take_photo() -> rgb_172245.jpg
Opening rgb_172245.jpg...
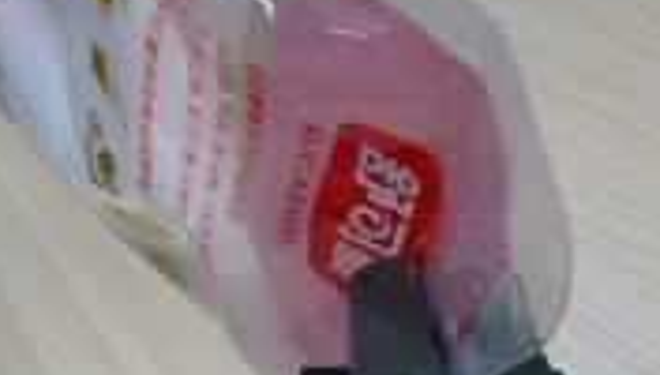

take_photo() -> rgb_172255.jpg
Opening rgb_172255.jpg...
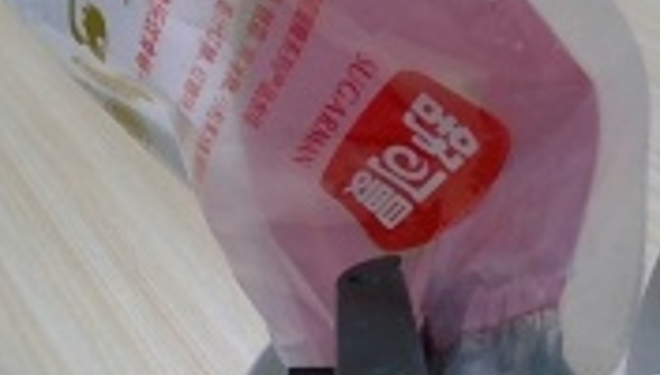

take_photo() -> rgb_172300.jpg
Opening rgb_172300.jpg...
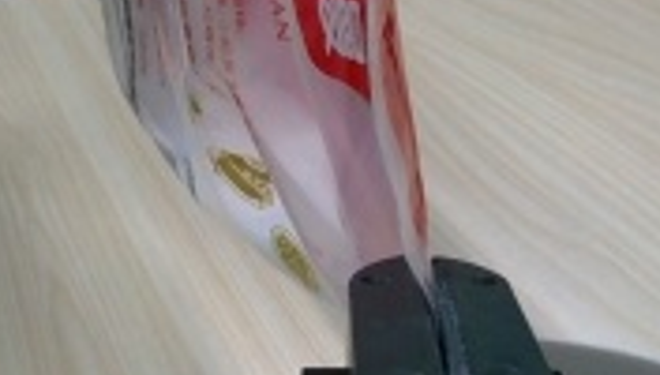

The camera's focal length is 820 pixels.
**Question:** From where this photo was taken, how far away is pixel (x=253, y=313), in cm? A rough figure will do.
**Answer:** 33 centimeters.

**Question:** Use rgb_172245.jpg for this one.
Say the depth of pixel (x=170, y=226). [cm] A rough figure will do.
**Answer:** 16 centimeters.

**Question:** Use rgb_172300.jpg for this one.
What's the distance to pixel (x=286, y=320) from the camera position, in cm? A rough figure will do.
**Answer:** 33 centimeters.

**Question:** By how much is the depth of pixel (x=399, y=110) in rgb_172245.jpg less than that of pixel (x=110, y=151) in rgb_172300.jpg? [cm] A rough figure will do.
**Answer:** 32 centimeters.

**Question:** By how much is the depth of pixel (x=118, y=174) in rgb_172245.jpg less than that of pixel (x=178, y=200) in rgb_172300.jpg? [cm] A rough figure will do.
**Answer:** 23 centimeters.

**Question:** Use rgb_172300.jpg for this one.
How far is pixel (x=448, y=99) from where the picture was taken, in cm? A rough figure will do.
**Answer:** 42 centimeters.

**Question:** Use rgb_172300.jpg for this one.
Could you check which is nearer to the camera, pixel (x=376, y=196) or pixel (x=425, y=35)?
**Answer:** Pixel (x=376, y=196).

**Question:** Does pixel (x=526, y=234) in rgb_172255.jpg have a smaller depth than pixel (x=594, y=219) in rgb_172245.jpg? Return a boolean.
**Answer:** True

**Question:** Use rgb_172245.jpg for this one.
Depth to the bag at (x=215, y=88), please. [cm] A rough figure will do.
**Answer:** 14 centimeters.

